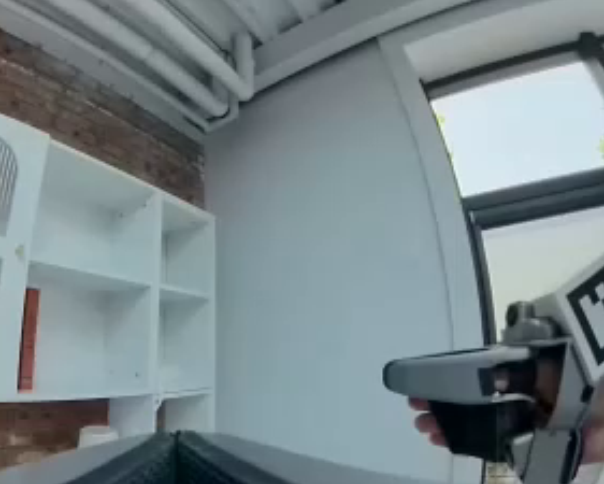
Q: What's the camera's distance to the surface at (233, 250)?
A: Looks like 158 cm.
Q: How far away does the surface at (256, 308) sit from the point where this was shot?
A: Estimated at 144 cm.
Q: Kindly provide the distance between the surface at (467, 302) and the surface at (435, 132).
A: 66 cm or so.
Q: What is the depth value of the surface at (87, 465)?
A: About 6 cm.
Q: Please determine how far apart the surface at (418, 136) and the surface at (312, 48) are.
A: Around 67 cm, point to point.
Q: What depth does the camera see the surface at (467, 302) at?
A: Its depth is about 115 cm.
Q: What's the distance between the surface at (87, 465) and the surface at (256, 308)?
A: Roughly 141 cm in a straight line.
